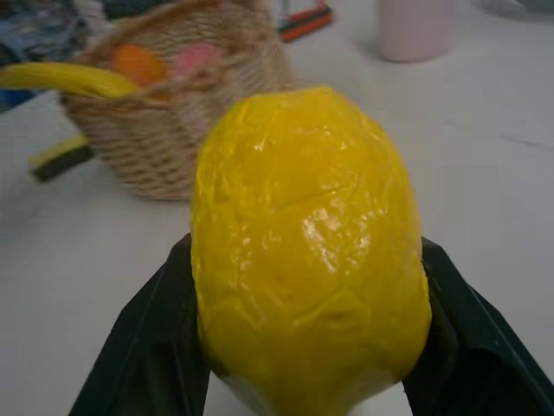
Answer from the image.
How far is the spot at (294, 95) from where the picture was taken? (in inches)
2.8 inches
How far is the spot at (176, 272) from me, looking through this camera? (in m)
0.068 meters
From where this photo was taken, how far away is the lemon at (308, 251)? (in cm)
5.5 centimeters
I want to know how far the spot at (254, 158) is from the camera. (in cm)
6.2 centimeters
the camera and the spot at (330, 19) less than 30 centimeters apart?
No
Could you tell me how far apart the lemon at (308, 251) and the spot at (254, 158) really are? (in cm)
1.9 centimeters
